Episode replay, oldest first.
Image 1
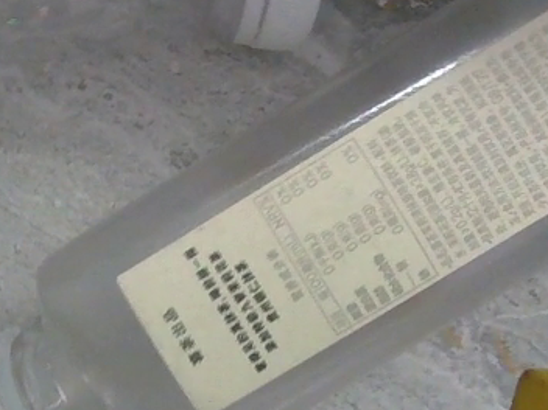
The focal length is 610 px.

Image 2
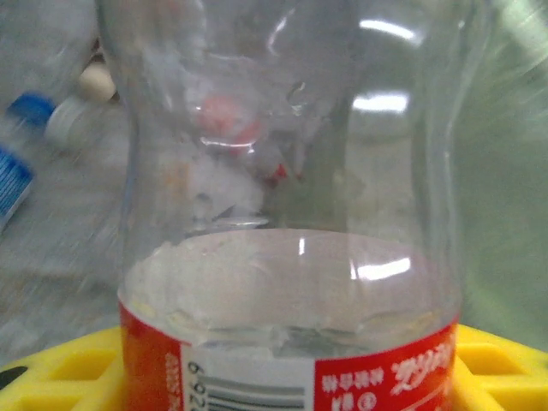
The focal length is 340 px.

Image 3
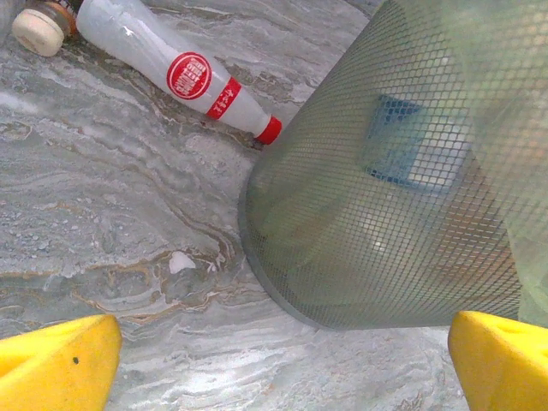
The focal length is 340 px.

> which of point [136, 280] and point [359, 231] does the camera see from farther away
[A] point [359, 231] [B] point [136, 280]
B
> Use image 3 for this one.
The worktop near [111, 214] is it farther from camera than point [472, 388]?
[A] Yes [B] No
A
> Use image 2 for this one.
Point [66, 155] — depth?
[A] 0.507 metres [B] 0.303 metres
B
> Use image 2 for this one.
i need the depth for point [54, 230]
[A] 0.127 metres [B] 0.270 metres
B
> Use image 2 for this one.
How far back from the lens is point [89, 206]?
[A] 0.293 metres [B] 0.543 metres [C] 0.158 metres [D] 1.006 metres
A
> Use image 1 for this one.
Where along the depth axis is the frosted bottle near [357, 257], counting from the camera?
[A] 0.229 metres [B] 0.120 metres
B
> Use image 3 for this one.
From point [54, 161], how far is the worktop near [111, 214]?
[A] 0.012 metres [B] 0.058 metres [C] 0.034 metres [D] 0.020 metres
B
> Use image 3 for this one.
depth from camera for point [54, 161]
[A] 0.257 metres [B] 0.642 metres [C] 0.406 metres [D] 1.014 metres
A
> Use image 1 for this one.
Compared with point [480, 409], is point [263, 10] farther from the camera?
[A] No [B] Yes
A
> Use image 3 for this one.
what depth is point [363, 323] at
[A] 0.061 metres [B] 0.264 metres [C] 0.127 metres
B
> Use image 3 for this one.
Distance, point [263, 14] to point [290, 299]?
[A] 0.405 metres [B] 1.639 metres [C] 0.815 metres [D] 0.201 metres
A
